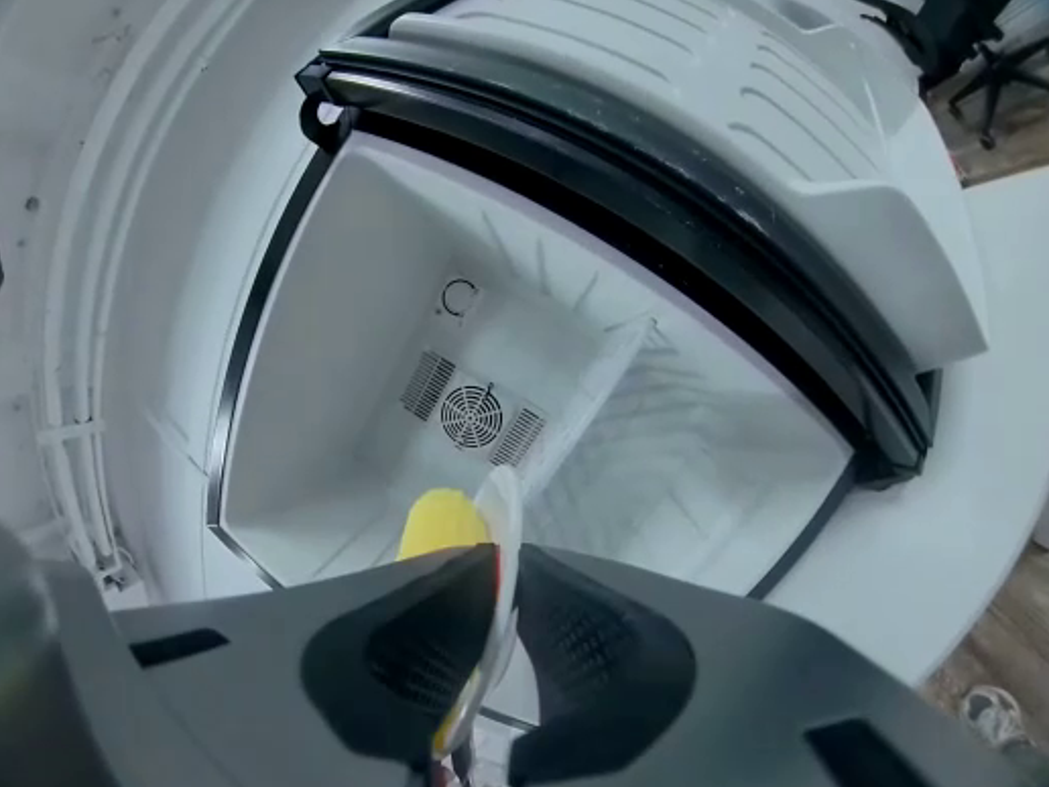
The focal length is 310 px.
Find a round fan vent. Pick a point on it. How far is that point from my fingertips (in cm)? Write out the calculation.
Where the fingertips would meet: pixel (487, 535), depth: about 10.7 cm
Round fan vent: pixel (468, 413), depth: about 38.9 cm
Forward = object depth - fingertip depth = 38.9 - 10.7 = 28.2 cm
Right of the fingertips: about -4.2 cm
Down from the fingertips: about -2.4 cm
Total distance = sqrt(forward^2 + right^2 + down^2) = sqrt(28.2^2 + (-4.2)^2 + (-2.4)^2) = 28.6 cm
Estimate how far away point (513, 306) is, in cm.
36.8
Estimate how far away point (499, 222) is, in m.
0.186
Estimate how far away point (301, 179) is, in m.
0.166
